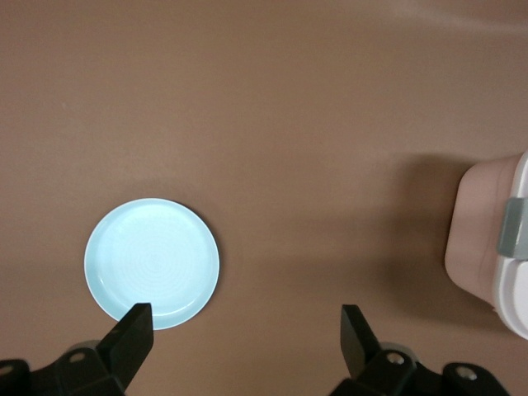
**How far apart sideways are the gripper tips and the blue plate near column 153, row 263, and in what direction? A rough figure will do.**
left: 15cm

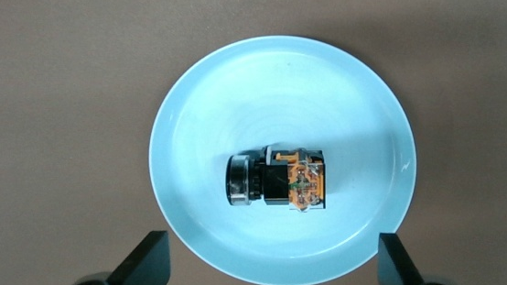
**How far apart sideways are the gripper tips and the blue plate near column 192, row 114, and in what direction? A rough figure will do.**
left: 6cm

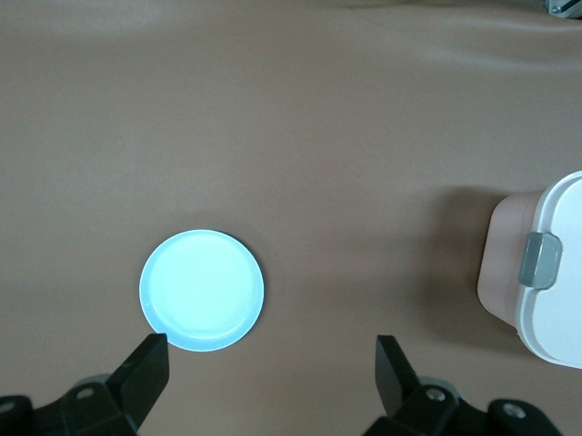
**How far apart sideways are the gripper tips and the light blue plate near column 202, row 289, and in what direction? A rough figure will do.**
left: 13cm

